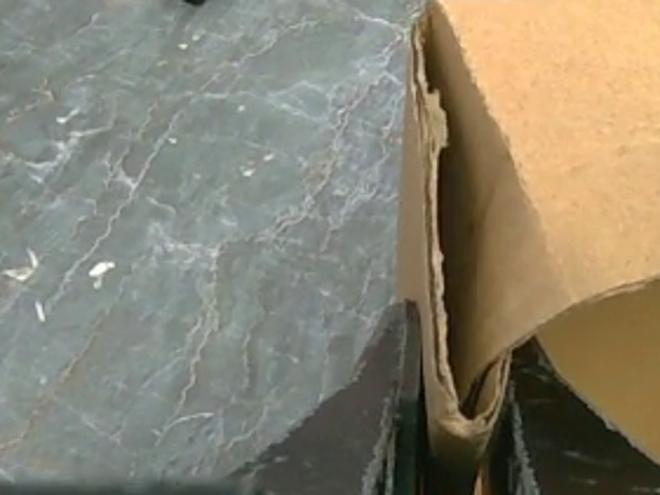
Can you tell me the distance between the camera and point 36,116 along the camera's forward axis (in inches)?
14.37

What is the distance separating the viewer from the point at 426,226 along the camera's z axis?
11.1 cm

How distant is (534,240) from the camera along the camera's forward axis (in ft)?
0.311

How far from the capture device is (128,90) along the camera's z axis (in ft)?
1.230

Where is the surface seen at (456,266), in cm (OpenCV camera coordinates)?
(1.5, 0.2, 11.0)

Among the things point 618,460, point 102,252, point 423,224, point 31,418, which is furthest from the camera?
point 102,252

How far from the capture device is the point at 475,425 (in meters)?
0.097

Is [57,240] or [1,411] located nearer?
[1,411]

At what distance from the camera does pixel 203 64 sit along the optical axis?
15.17 inches

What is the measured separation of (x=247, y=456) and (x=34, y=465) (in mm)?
59

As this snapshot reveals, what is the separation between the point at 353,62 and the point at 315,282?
11.6 cm

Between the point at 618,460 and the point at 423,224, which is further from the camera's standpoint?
the point at 423,224

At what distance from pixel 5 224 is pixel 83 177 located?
0.031 m

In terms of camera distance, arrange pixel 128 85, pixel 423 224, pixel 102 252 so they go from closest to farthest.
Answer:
pixel 423 224, pixel 102 252, pixel 128 85

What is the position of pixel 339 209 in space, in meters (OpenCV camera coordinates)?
(0.004, -0.014, 0.338)

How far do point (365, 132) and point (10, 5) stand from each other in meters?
0.163

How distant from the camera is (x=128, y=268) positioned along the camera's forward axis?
321 millimetres

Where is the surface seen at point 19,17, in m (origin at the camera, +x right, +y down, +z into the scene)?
(-0.127, -0.096, 0.401)

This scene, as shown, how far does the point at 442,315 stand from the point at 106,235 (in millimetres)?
241

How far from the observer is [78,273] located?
1.047 ft

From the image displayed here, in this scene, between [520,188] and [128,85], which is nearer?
[520,188]

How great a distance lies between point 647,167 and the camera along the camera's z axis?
0.330 feet

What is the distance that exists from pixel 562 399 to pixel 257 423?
194mm
